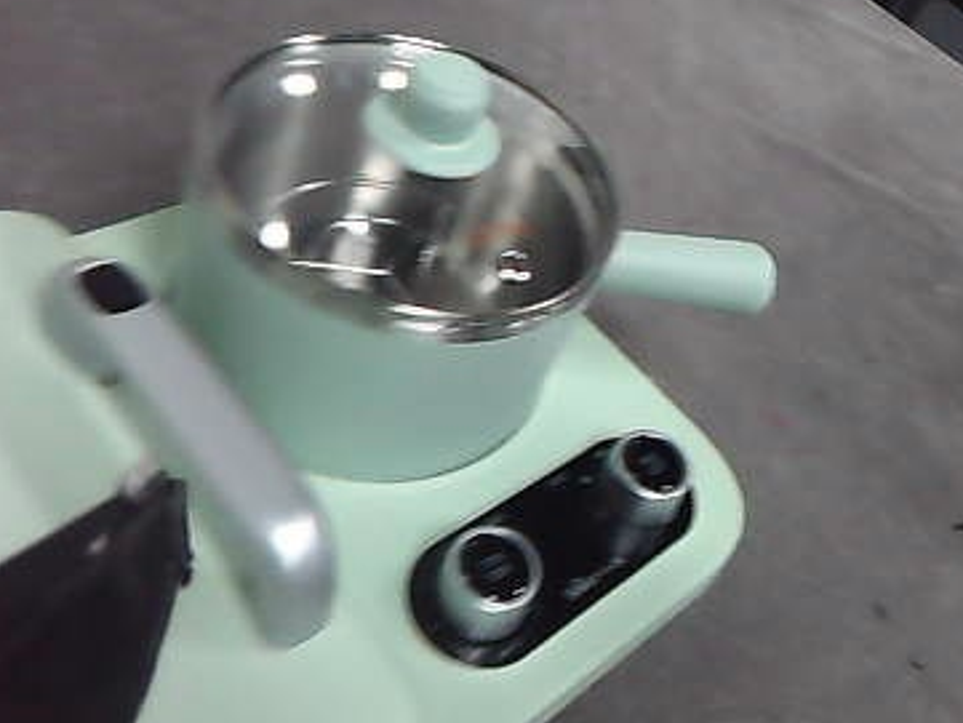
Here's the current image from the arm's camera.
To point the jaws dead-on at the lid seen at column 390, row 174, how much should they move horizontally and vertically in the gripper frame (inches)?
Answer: In gripper coordinates, pointing the fingers straight at the lid seen at column 390, row 174 calls for a shift of 2.8 in to the left and 2.6 in down.
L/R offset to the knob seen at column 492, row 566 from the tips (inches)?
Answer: My estimate is 1.3 in to the left.
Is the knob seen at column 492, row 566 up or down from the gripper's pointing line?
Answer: In the gripper's frame, pointing straight at the knob seen at column 492, row 566 requires the gripper to move down.
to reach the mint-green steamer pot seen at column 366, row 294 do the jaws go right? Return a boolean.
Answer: False
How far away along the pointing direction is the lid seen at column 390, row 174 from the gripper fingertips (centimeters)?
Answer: Roughly 30.1 cm.
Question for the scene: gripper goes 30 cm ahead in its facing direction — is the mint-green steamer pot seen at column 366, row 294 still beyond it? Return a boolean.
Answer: False
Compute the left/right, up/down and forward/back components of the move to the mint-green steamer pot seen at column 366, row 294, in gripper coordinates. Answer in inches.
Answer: Move the gripper 2.8 in to the left, 3.6 in down and 10.0 in forward.
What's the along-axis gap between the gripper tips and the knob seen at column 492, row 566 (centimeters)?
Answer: About 23.9 cm along the axis.
